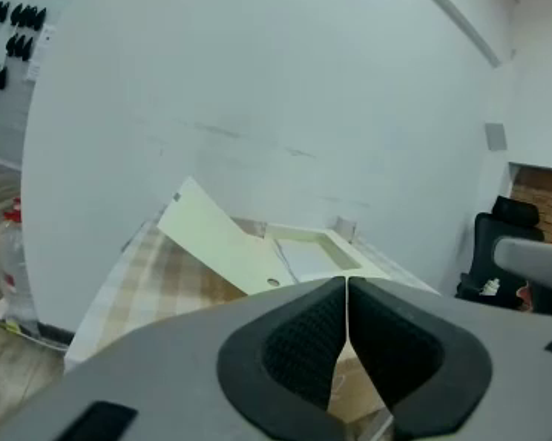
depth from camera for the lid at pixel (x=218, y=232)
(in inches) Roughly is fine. 20in
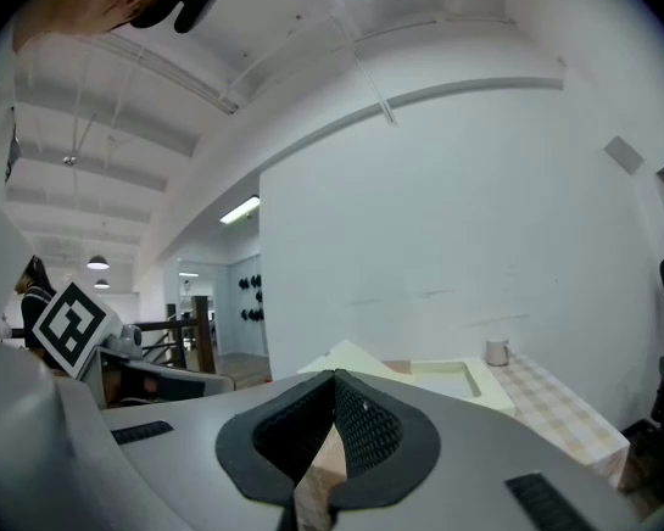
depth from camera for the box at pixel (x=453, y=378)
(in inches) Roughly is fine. 18in
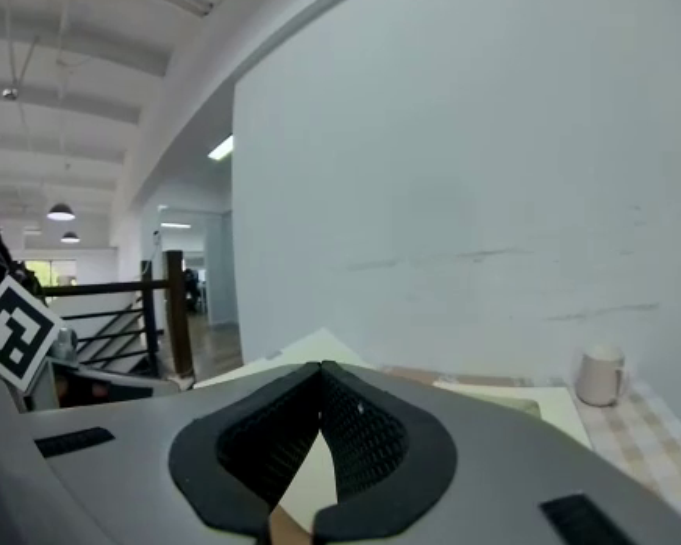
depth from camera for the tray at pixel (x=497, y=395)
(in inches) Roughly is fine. 14in
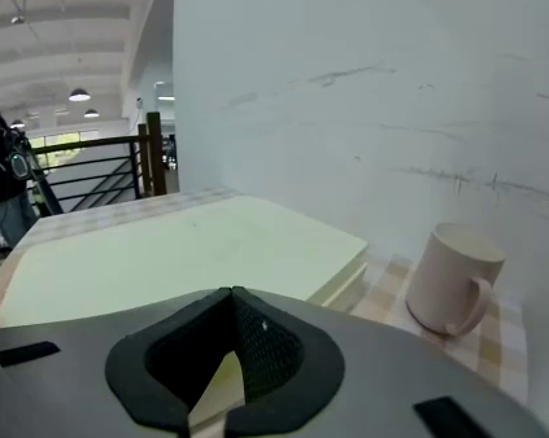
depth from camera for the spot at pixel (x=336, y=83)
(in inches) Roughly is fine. 12in
